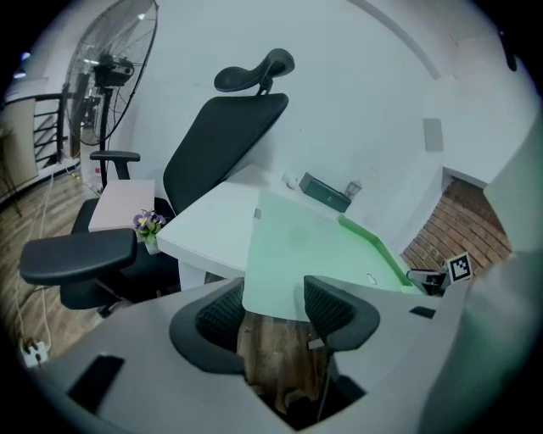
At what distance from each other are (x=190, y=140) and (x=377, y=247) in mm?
795

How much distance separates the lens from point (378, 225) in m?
0.77

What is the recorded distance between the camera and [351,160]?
59.7 cm

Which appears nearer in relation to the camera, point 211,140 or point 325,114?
point 211,140

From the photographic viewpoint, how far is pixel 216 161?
279 mm

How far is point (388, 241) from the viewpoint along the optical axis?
680mm

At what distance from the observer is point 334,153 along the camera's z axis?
1.919 feet

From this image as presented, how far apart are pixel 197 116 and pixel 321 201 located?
0.68 meters

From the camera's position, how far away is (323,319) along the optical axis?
79 mm

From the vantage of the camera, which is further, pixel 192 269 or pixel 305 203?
pixel 305 203

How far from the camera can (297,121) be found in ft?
1.72

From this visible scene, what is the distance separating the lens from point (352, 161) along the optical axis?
0.60 meters

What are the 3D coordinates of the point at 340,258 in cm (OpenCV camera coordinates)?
(12.3, 7.7, 20.5)

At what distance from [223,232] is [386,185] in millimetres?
955

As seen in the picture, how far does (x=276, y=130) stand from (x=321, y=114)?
0.24 m

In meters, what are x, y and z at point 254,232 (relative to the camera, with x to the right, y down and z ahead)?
(-0.023, 0.024, 0.173)

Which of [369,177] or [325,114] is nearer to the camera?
[325,114]

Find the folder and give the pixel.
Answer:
(306,251)
